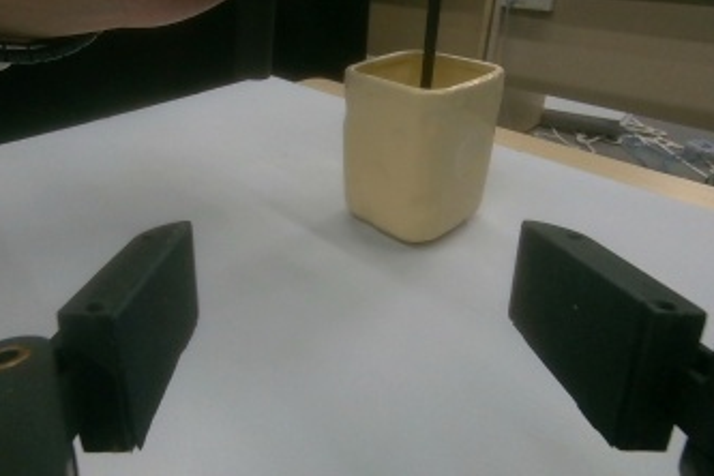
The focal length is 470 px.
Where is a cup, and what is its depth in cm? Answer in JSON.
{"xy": [419, 129], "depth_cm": 27.7}
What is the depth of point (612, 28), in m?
1.326
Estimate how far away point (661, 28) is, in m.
1.247
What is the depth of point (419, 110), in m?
0.270
